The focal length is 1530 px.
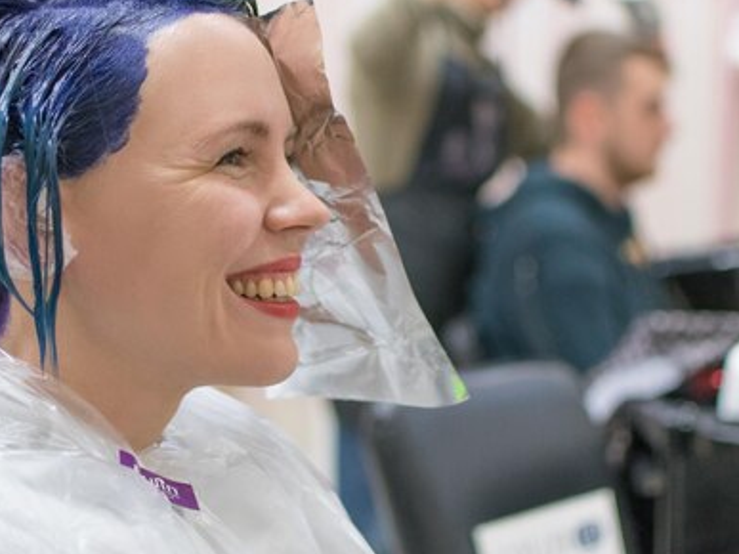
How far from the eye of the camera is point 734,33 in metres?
3.83

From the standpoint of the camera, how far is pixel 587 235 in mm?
2878

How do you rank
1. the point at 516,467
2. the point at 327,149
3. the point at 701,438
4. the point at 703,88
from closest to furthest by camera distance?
the point at 327,149
the point at 516,467
the point at 701,438
the point at 703,88

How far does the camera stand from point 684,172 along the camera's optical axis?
13.0 ft

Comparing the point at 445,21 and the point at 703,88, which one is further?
the point at 703,88

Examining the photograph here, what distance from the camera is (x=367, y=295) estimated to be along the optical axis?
1170mm

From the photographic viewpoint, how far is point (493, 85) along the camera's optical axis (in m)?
3.18

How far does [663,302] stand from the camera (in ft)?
10.2

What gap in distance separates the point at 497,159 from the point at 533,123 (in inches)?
6.9

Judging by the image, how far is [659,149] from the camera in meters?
3.22

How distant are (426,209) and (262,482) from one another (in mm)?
2035

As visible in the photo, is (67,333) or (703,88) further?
(703,88)

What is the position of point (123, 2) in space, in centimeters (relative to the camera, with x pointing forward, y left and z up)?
(96, 16, 17)

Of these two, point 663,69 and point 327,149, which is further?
point 663,69

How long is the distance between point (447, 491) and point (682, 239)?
2.34 metres

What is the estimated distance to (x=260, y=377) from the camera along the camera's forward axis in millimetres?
1009

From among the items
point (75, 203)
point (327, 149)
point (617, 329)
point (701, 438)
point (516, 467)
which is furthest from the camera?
point (617, 329)

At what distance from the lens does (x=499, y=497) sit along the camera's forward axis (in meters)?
1.85

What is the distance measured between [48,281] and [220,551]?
0.69ft

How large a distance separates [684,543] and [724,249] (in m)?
1.04

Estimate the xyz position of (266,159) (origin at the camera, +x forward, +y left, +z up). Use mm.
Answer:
(995, 67, 77)

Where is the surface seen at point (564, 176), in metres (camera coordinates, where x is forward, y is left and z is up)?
(3.02, -0.39, 0.20)

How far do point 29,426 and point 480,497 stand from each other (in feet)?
3.22
